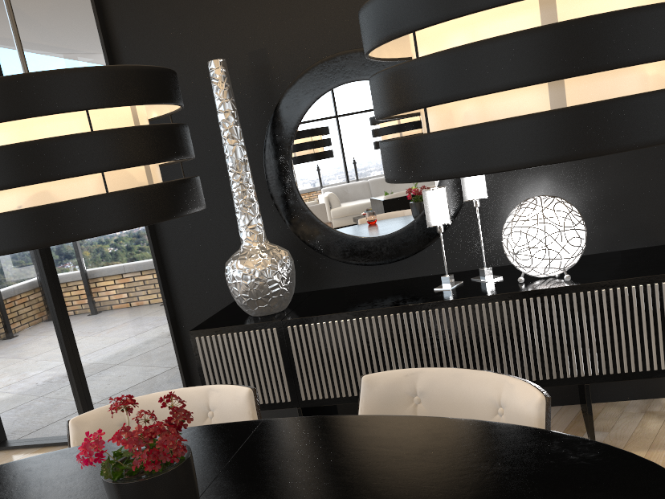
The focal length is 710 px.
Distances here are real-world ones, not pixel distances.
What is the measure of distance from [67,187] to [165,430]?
1.66 ft

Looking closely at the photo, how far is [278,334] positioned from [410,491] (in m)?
1.89

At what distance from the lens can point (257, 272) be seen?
3.33 metres

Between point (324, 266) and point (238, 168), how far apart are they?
751mm

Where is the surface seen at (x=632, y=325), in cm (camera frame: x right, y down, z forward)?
(123, 31, 291)

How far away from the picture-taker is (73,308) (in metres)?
4.21

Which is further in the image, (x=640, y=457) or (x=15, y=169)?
(x=640, y=457)

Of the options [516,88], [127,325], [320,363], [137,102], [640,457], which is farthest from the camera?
[127,325]

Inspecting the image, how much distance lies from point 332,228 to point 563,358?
1357mm

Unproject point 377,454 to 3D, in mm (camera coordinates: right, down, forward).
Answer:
(106, 486, 1650)

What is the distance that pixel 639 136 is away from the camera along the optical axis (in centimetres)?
87

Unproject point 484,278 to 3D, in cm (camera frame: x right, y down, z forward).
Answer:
(71, 14, 333)

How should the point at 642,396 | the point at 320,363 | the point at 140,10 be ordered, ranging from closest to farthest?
the point at 320,363
the point at 642,396
the point at 140,10

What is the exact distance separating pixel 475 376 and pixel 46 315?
10.2ft

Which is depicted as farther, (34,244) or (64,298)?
(64,298)

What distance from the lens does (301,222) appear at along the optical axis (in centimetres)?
376

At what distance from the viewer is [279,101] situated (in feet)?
12.1

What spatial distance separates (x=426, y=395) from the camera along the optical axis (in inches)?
81.5

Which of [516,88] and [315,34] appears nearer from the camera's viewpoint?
[516,88]

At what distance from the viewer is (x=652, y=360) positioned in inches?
115

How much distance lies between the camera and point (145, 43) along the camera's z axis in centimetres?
382

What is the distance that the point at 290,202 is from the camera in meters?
3.76

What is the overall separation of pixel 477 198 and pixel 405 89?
234 centimetres
